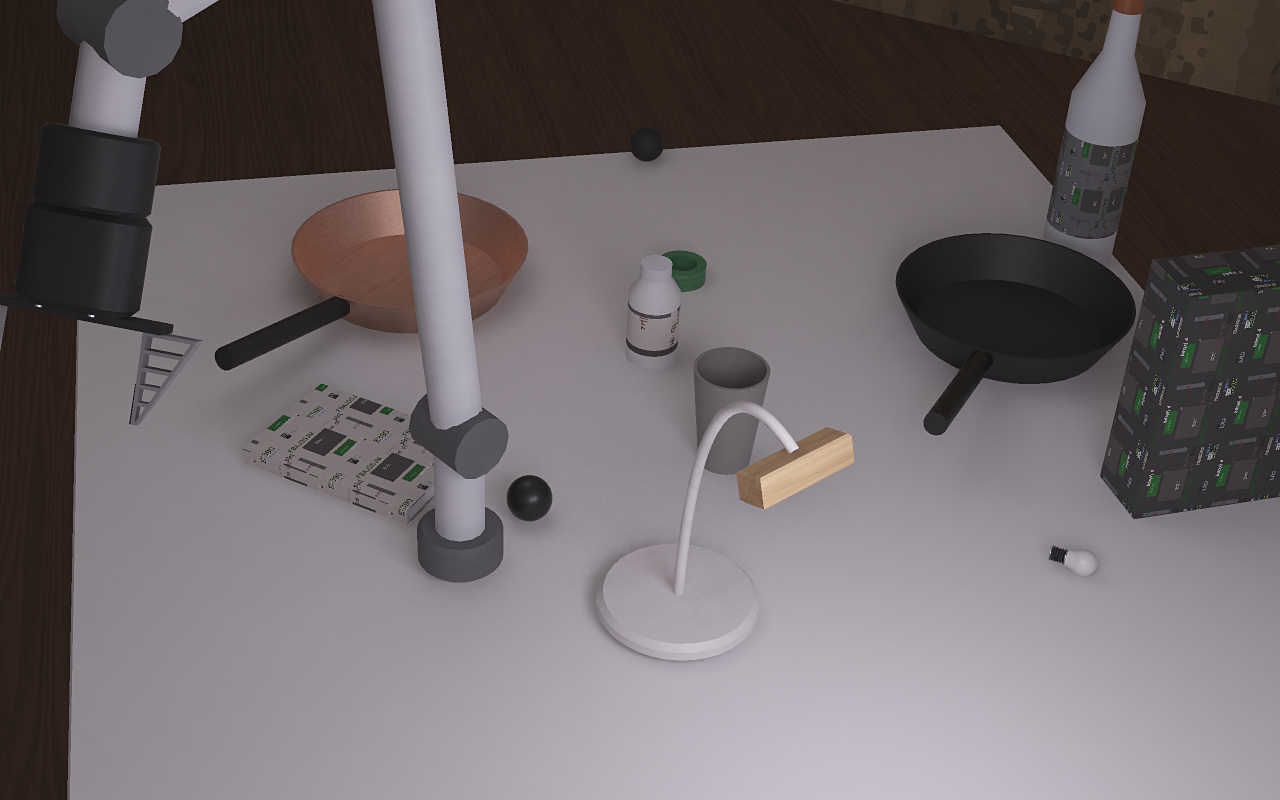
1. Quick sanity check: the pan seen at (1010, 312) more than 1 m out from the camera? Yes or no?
Yes.
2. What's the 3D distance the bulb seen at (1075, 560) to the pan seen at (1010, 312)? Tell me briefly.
About 0.41 m.
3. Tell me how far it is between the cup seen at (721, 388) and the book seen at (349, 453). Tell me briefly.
I'd say 0.33 m.
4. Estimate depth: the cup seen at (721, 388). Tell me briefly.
It's about 1.56 m away.
